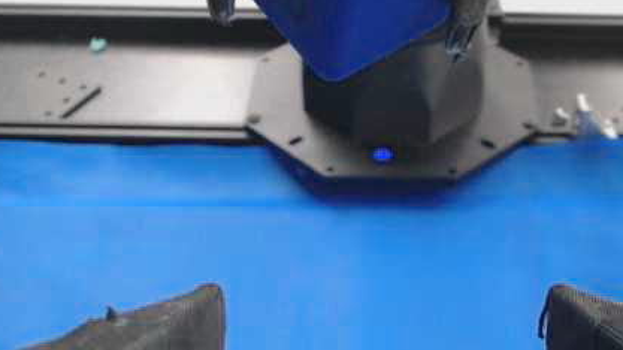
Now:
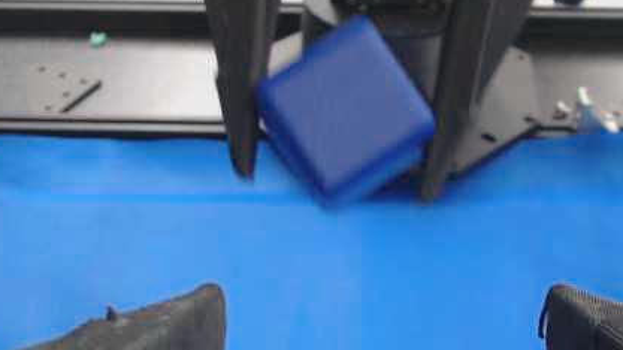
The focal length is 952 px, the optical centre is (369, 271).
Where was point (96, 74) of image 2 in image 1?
[96, 80]
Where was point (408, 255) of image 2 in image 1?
[407, 260]
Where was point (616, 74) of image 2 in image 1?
[615, 81]
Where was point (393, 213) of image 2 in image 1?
[392, 218]
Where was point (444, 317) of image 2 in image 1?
[443, 322]
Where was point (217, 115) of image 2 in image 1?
[218, 121]
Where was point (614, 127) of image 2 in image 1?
[613, 134]
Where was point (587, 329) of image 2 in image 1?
on the gripper
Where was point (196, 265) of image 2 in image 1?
[195, 270]
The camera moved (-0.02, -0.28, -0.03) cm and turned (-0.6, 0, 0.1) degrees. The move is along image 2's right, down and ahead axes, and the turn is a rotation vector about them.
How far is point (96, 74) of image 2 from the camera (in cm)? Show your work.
Same point in image 1: (96, 80)
Lens distortion: small
Corrected for the turn = (96, 80) rotated by (0.6, 0, -0.1) degrees = (95, 70)
Parallax in y = 70 - 74 = -4 px, too small to triangulate
Depth by eye ≈ 72.2 cm
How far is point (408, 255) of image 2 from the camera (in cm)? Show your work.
Same point in image 1: (407, 260)
Lens distortion: small
Corrected for the turn = (407, 260) rotated by (0.6, 0, -0.1) degrees = (407, 250)
Parallax in y = 250 - 255 = -5 px, too small to triangulate
Depth by eye ≈ 57.6 cm
